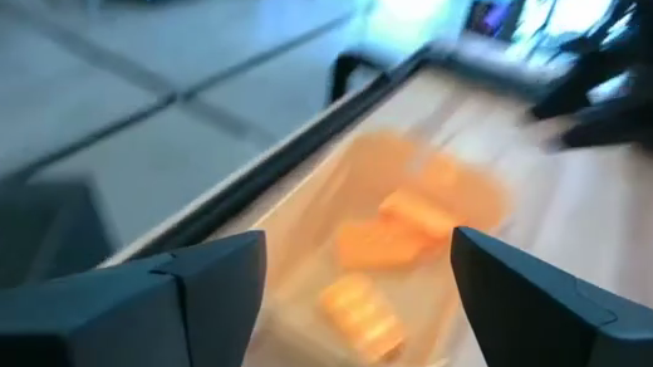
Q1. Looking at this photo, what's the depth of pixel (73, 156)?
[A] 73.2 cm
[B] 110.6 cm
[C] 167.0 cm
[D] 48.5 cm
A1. C

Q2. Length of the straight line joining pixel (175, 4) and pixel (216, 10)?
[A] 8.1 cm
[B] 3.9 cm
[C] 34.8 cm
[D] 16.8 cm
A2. C

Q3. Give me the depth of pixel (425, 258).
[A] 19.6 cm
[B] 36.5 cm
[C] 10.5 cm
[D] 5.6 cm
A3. B

